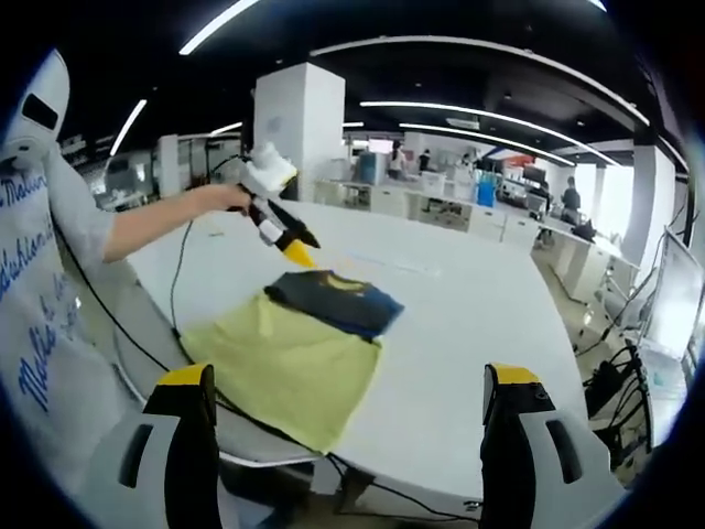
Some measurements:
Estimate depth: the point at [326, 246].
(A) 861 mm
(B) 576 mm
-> (A) 861 mm
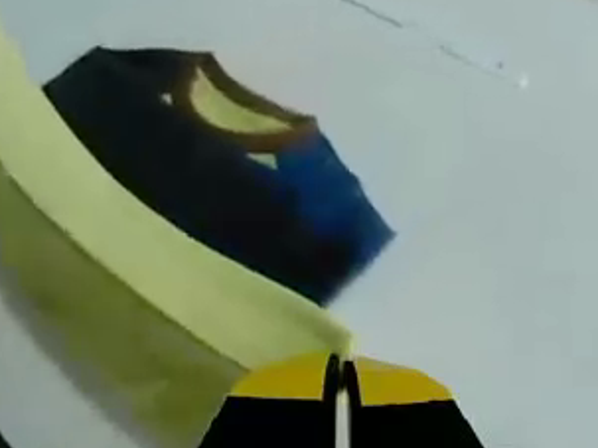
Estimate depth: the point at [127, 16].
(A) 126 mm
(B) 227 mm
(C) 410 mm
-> (C) 410 mm
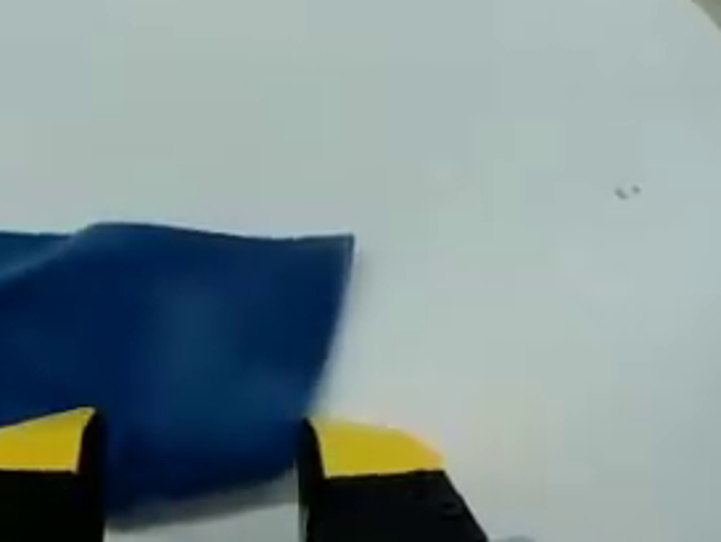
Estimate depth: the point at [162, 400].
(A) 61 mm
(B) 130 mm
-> (B) 130 mm
